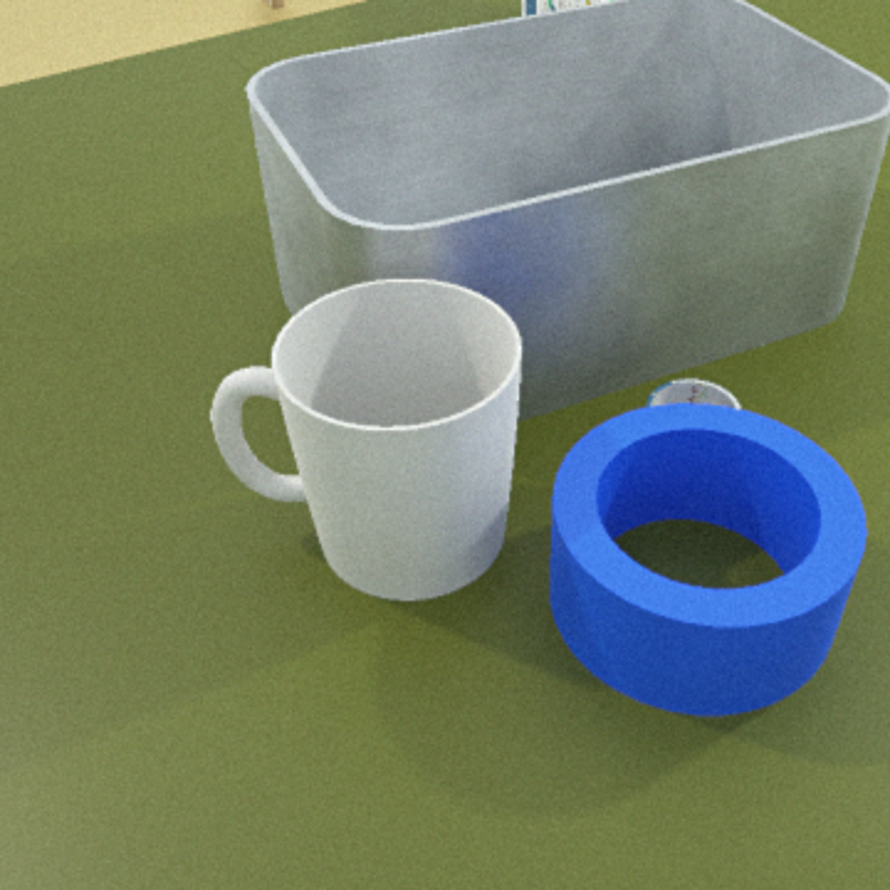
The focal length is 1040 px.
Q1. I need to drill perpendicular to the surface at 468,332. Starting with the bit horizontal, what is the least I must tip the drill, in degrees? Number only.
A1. 3

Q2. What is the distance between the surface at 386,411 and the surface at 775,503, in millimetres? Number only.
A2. 155

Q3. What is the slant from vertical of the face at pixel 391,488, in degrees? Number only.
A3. 3

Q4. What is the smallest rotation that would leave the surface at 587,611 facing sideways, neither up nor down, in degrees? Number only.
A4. 0

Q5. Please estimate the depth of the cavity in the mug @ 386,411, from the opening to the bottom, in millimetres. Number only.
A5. 86

